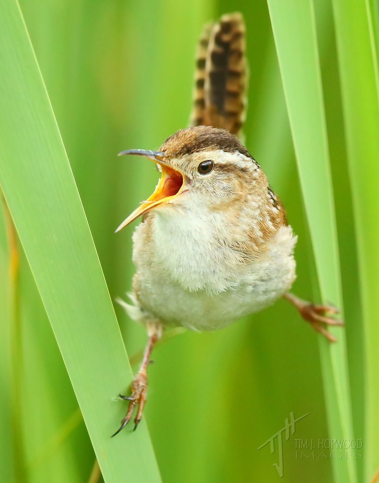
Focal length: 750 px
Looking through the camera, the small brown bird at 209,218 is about 0.17 metres away.
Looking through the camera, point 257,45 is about 0.22 metres away.
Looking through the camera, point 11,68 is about 0.13 metres away.
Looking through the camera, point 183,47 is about 0.19 metres away.
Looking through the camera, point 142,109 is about 0.19 metres away.
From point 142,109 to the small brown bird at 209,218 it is 0.04 metres.
